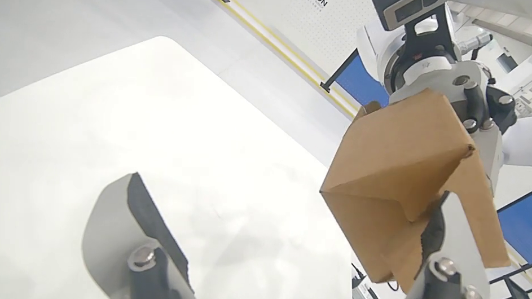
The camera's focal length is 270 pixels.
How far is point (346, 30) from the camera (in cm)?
267.8
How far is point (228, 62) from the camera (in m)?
2.003
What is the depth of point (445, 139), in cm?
12.9
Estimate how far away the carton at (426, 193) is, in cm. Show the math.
True size ≈ 8.1 cm
Opposite edges: (340, 227), (484, 171)
Size in the image = √((484 - 340)² + (227 - 171)²) = 155 px
Distance from the camera = focal length · true size / size in the image = 270 · 8.1 / 155 = 14.1 cm
